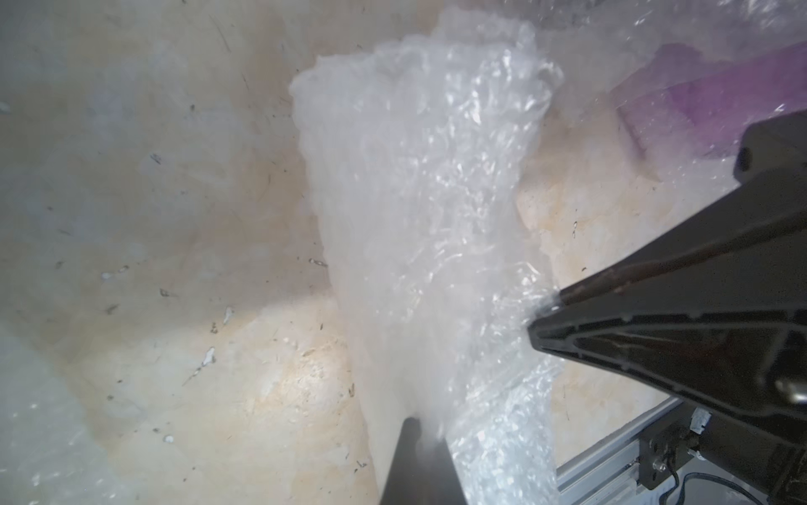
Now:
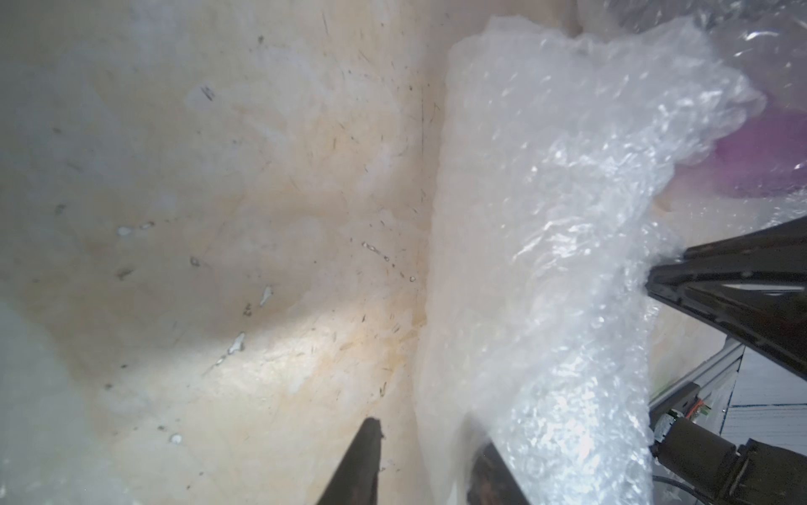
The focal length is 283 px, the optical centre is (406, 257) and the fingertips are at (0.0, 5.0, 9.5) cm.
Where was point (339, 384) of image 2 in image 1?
[307, 387]
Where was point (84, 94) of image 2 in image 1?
[64, 178]
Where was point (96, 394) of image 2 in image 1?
[102, 404]
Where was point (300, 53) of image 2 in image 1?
[227, 110]
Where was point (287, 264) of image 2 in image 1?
[243, 286]
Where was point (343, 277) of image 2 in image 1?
[296, 292]
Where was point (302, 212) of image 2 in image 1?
[249, 240]
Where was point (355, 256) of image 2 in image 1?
[304, 271]
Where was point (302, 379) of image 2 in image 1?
[272, 384]
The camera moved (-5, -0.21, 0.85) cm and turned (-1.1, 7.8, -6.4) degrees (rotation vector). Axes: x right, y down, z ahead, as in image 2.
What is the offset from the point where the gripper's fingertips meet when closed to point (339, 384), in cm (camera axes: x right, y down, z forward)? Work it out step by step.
Same point in image 1: (307, 387)
Lens distortion: small
Without the rotation = (307, 387) rotated by (1.1, -7.8, 6.4) degrees = (248, 374)
Shift in x = 248 - 339 = -91 px
Pixels from centre = 248 - 406 = -158 px
Depth = (focal length * move right - pixels from centre * move ahead) / shift = (283 * (-5) - (-158) * 0.85) / (-91) = (-1415 - (-134.3)) / (-91) = -1280.7 / (-91) = 14.1 cm
Right of the camera ≈ -3.4 cm
Down from the camera ≈ 6.0 cm
From the fingertips = (right, down, depth) - fingertips = (-3.4, 6.0, 14.1) - (0.0, 5.0, 9.5) = (-3.4, 1.0, 4.6) cm
Between the fingers? no
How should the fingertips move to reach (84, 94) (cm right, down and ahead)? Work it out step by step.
Same point in image 1: (64, 178)
Lens distortion: small
Without the rotation = (64, 178) rotated by (1.1, -7.8, 6.4) degrees = (-39, 107)
Shift in x = -39 - 84 = -123 px
Pixels from centre = -39 - 406 = -445 px
Depth = (focal length * move right - pixels from centre * move ahead) / shift = (283 * (-5) - (-445) * 0.85) / (-123) = (-1415 - (-378.25)) / (-123) = -1036.75 / (-123) = 8.4 cm
Right of the camera ≈ -9.6 cm
Down from the camera ≈ -4.6 cm
From the fingertips = (right, down, depth) - fingertips = (-9.6, -4.6, 8.4) - (0.0, 5.0, 9.5) = (-9.6, -9.6, -1.1) cm
Between the fingers? no
